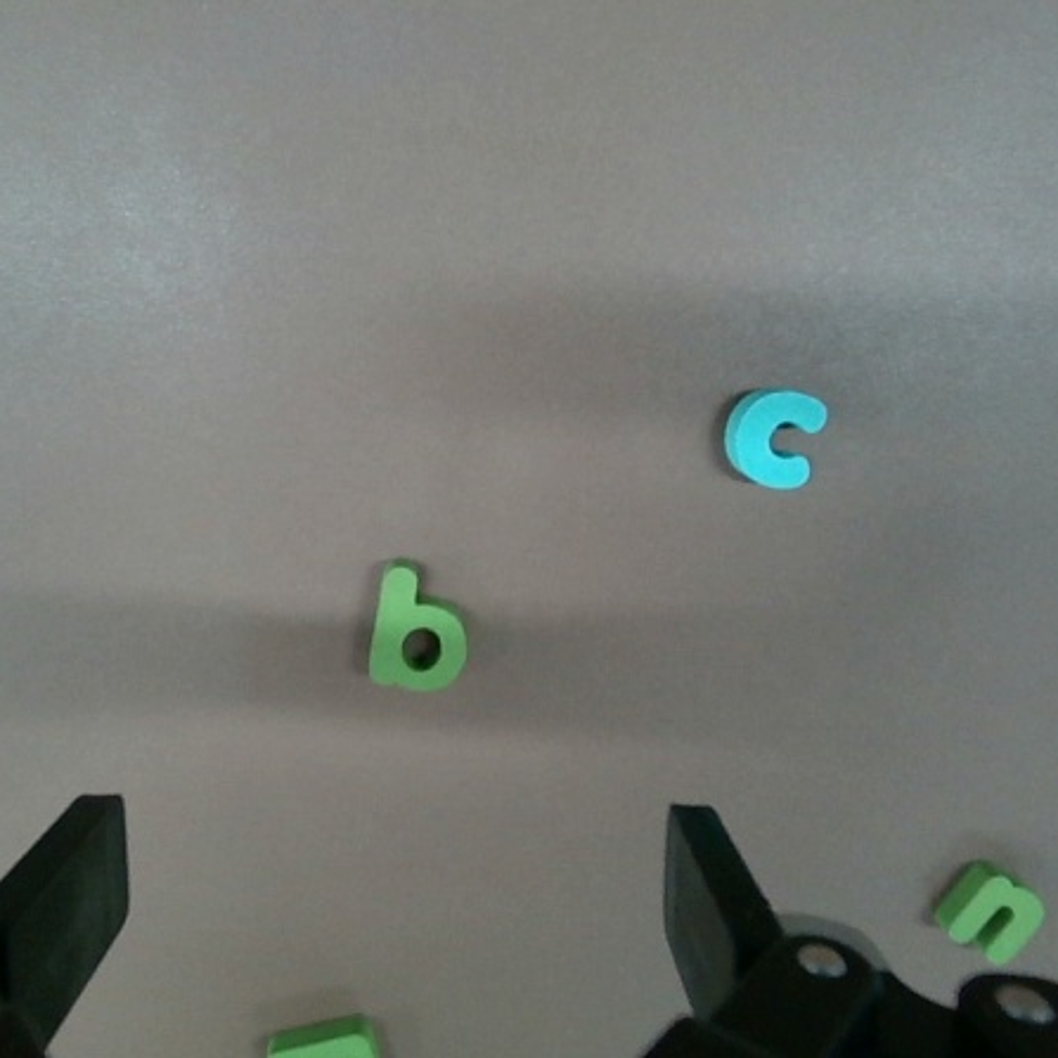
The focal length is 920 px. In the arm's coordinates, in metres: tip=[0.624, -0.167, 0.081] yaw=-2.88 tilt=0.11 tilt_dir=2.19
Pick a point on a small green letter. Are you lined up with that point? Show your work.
Small green letter: pixel (417, 649)
Spot straight below the gripper: (403, 682)
Gap right in the picture ≈ 0.004 m
Gap up in the picture ≈ 0.006 m
Picture right, in the arm's axes = (cos(yaw), sin(yaw)) = (cos(-2.88), sin(-2.88)) = (-0.966, -0.259)
Picture up, in the arm's axes = (-sin(yaw), cos(yaw)) = (0.259, -0.966)
Move = gap right × picture right + gap up × picture up = 0.004 × (-0.966, -0.259) + 0.006 × (0.259, -0.966) = (-0.002, -0.007) m
Goal = tip + move = (0.624, -0.167) + (-0.002, -0.007) = (0.622, -0.174) m
Length of the move = √((-0.002)² + (-0.007)²) = 0.007 m
Lined up (within 0.02 m)? 0.007 < 0.02, so yes
